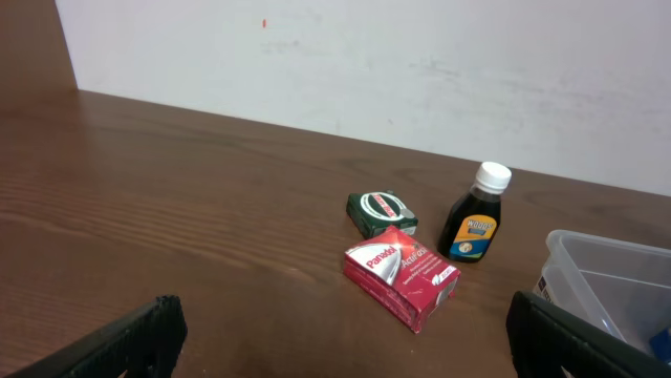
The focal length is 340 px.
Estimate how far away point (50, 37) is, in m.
0.565
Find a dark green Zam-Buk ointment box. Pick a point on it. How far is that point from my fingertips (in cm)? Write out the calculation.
Where the fingertips would meet: at (335, 310), depth ≈ 9.5 cm
Dark green Zam-Buk ointment box: at (379, 211), depth ≈ 38.8 cm
Ahead = object depth - fingertip depth = 38.8 - 9.5 = 29.3 cm
Right of the fingertips ≈ 4.7 cm
Down from the fingertips ≈ -0.9 cm
Straight-line distance = sqrt(ahead^2 + right^2 + down^2) = sqrt(29.3^2 + 4.7^2 + (-0.9)^2) = 29.7 cm
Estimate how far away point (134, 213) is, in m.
0.366
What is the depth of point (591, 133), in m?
0.556
